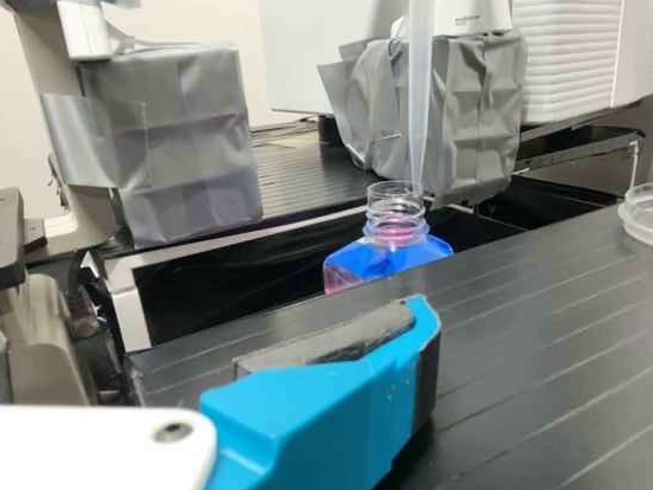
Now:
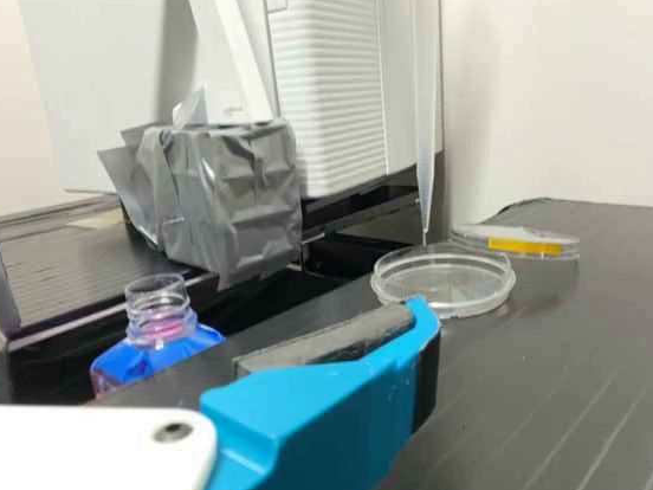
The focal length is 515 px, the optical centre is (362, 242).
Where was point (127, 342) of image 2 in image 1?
[361, 242]
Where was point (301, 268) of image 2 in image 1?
[473, 210]
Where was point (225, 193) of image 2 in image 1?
[452, 107]
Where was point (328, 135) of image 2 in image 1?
[560, 54]
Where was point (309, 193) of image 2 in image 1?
[529, 118]
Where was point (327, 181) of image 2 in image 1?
[550, 107]
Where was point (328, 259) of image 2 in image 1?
[504, 204]
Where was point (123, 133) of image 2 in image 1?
[341, 48]
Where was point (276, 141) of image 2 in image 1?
[508, 55]
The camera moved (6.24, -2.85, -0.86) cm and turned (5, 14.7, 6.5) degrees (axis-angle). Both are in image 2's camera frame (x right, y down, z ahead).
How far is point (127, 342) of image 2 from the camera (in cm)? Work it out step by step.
Same point in image 1: (361, 242)
Lens distortion: small
Corrected for the turn = (361, 242) rotated by (-5, -14.7, -6.5) degrees = (228, 296)
Disparity in x = 228 - 127 = 101 px
Pixels from centre = 228 - 362 = -134 px
Depth = (focal length * move right - pixels from centre * move ahead) / disparity = (515 * 6.24 - (-134) * (-0.86)) / 101 = (3213.6 - 115.24) / 101 = 3098.36 / 101 = 30.7 cm
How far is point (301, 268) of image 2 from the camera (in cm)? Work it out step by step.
Same point in image 1: (473, 210)
Lens distortion: small
Corrected for the turn = (473, 210) rotated by (-5, -14.7, -6.5) degrees = (338, 251)
Disparity in x = 338 - 301 = 37 px
Pixels from centre = 338 - 362 = -24 px
Depth = (focal length * move right - pixels from centre * move ahead) / disparity = (515 * 6.24 - (-24) * (-0.86)) / 37 = (3213.6 - 20.64) / 37 = 3192.96 / 37 = 86.3 cm
